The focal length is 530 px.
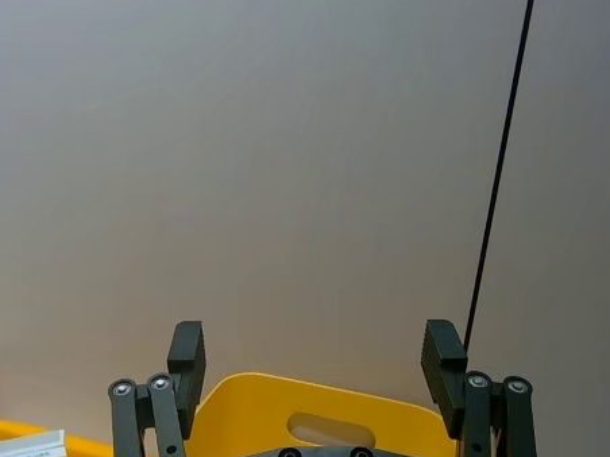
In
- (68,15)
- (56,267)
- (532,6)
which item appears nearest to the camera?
(532,6)

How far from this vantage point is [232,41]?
0.412 metres

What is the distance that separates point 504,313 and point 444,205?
0.328ft

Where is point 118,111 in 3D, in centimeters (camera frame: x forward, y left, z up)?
(44.2, 15.8, 9.9)

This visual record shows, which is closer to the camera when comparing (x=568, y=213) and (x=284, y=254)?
(x=568, y=213)

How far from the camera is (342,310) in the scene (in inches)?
17.78

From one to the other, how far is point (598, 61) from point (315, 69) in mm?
198

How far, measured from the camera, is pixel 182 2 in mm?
411

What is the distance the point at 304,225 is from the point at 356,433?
7.70 inches

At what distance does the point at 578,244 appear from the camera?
15.89 inches

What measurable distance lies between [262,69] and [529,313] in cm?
28.4

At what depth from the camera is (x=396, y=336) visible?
1.471 ft

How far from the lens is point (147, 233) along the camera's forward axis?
465 mm

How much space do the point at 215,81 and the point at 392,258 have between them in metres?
0.201

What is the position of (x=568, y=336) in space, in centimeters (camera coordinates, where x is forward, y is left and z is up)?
(42.2, -20.7, -8.5)

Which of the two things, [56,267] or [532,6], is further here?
[56,267]

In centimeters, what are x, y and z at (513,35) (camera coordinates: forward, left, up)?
(37.7, -14.6, 13.6)

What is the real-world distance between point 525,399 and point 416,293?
0.290 metres

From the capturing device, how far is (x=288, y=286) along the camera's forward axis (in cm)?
45.4

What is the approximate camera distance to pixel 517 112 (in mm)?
389

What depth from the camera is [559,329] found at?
1.384ft

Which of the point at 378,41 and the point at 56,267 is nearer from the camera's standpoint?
the point at 378,41

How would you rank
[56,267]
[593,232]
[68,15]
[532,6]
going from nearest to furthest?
[532,6]
[593,232]
[68,15]
[56,267]
